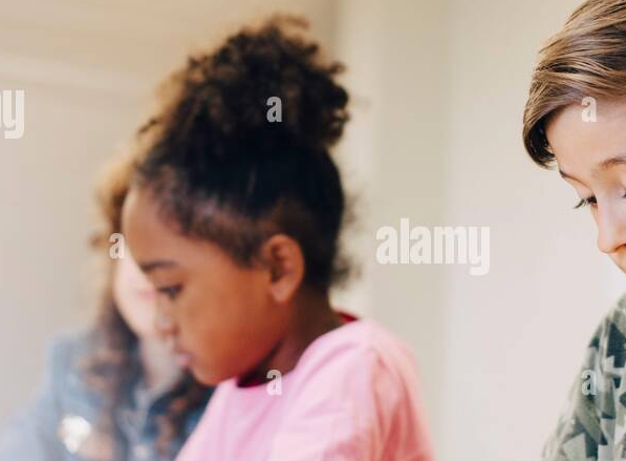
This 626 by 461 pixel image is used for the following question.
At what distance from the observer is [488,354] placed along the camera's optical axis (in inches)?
87.9

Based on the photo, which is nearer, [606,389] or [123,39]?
[606,389]

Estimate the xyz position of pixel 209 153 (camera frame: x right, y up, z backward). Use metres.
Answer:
(-0.12, 0.09, -1.38)

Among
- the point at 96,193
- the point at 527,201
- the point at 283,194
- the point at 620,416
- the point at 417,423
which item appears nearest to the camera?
the point at 620,416

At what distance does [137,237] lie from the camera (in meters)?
1.40

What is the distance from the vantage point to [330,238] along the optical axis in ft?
4.55

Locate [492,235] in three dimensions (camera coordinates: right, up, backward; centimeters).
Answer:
(32, -1, -202)

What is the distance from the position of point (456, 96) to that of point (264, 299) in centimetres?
130

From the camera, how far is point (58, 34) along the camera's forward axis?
8.69ft

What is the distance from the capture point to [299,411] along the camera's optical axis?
3.64 ft

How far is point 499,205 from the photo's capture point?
1.97 m

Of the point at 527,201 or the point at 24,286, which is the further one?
the point at 24,286

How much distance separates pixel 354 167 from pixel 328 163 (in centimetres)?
123

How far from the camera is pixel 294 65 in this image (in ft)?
4.67

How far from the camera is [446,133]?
97.4 inches

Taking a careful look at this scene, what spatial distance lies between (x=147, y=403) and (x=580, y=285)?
0.81 metres

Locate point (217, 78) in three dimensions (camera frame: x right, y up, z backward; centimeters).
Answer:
(-12, 19, -144)

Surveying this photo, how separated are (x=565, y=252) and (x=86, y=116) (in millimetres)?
1443

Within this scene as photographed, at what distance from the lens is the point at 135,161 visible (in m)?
1.56

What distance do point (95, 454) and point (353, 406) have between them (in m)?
1.14

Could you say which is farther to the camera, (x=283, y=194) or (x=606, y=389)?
(x=283, y=194)

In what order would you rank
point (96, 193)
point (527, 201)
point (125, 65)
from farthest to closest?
1. point (125, 65)
2. point (96, 193)
3. point (527, 201)

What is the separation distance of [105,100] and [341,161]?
4.76 feet
